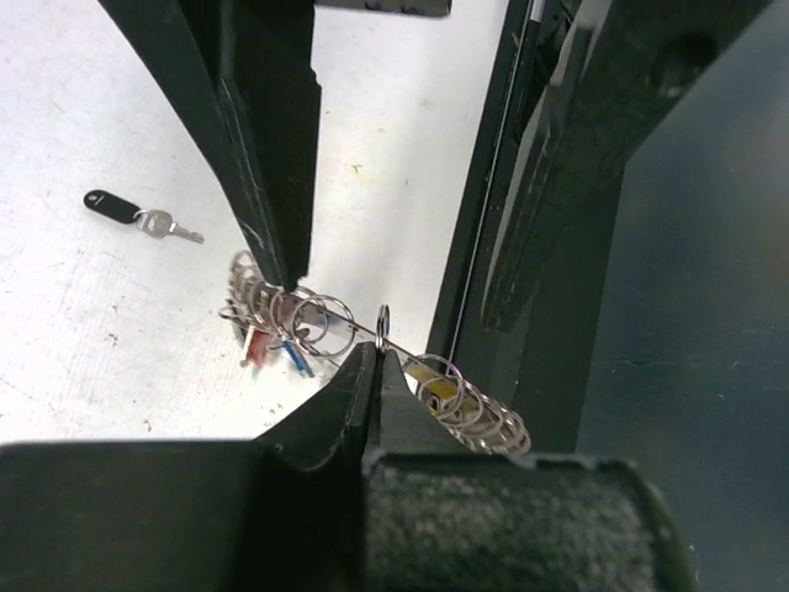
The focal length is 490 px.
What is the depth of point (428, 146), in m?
0.478
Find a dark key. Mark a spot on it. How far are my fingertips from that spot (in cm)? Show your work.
Where the fingertips would meet: pixel (375, 357), depth ≈ 14.9 cm
Dark key: pixel (100, 200), depth ≈ 42.1 cm
Forward = object depth - fingertip depth = 42.1 - 14.9 = 27.2 cm
Right of the fingertips ≈ -25.0 cm
Down from the fingertips ≈ -10.6 cm
Straight-line distance = sqrt(forward^2 + right^2 + down^2) = sqrt(27.2^2 + (-25.0)^2 + (-10.6)^2) = 38.4 cm
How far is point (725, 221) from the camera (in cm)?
51.7
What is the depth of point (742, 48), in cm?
55.4
